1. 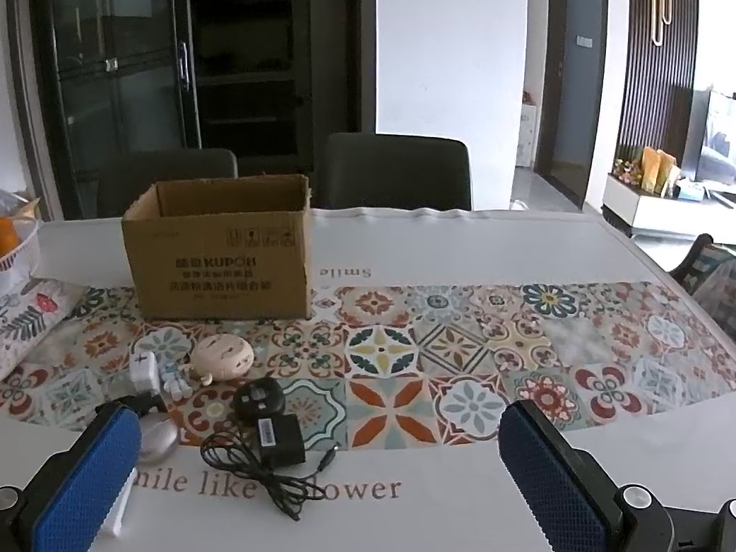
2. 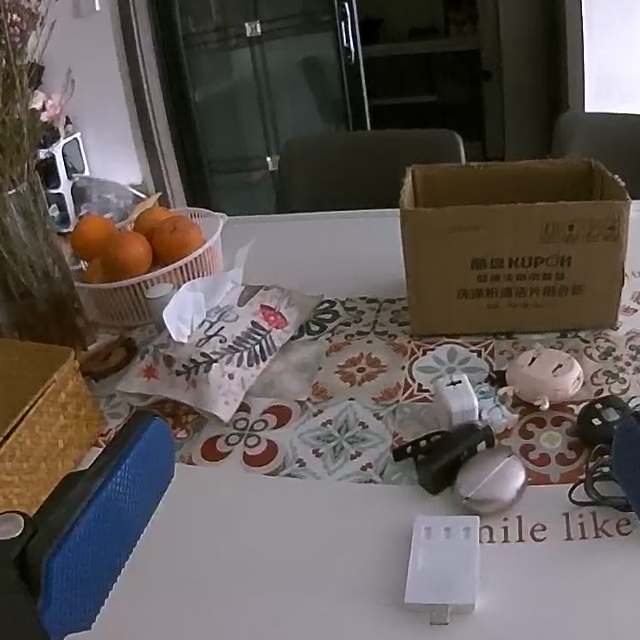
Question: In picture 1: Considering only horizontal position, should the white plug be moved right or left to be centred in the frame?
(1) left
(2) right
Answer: (2) right

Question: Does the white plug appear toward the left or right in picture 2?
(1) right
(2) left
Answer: (1) right

